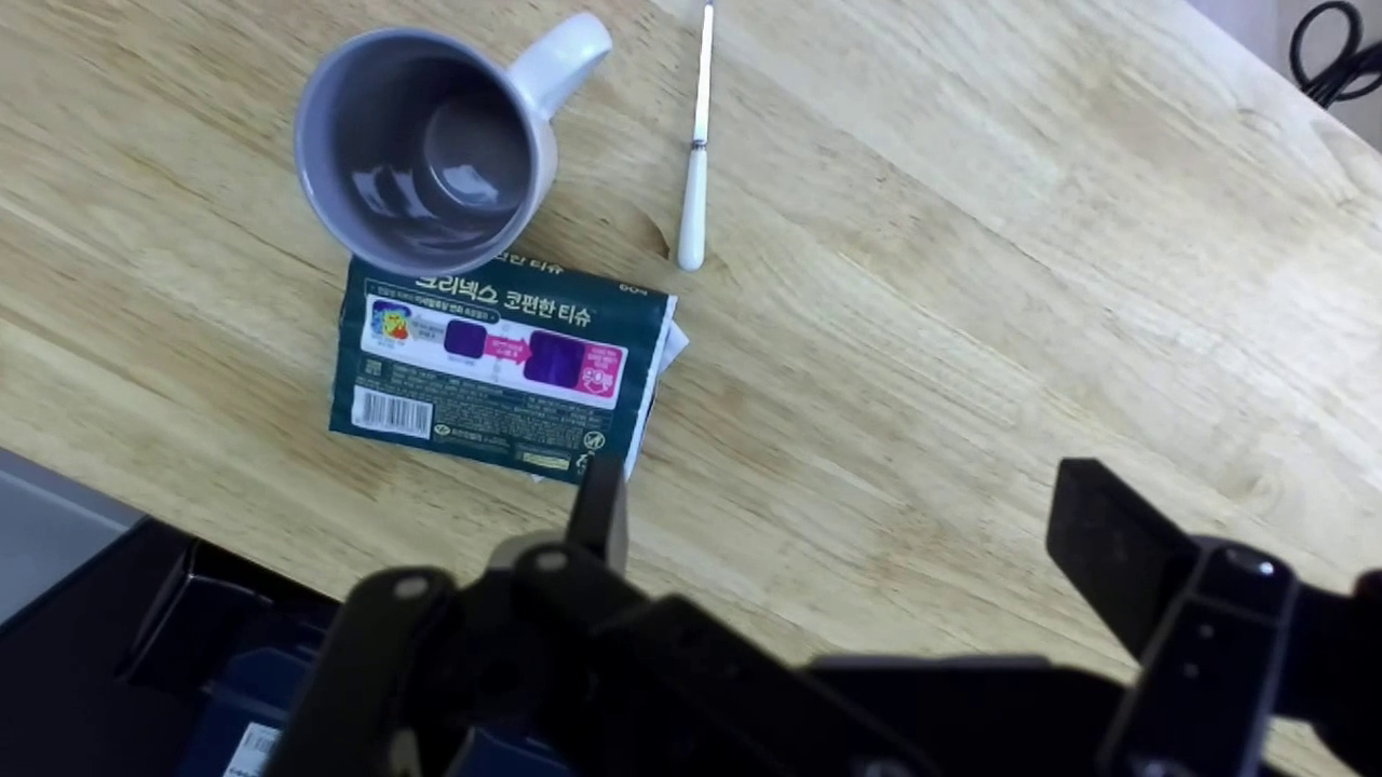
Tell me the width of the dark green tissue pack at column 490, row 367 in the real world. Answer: The width of the dark green tissue pack at column 490, row 367 is 111 mm.
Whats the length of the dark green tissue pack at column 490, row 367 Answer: The longest measurement of the dark green tissue pack at column 490, row 367 is around 161 mm.
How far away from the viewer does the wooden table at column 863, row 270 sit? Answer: Measured from the camera, the wooden table at column 863, row 270 is 425 mm away.
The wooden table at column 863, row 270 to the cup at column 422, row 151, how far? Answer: From the wooden table at column 863, row 270 to the cup at column 422, row 151 it is 232 mm.
